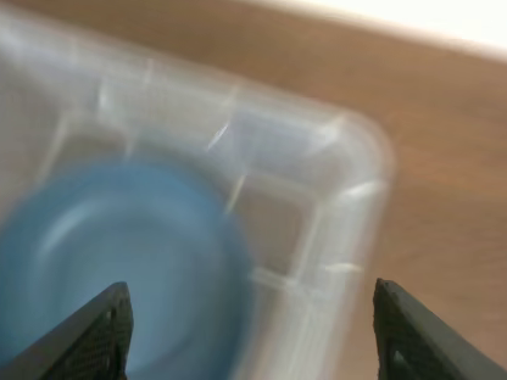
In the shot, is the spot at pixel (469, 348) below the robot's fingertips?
yes

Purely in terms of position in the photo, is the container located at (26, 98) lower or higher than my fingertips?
higher

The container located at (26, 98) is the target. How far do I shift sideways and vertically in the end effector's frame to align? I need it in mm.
left by 212 and down by 32

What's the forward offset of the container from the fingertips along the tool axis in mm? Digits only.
296

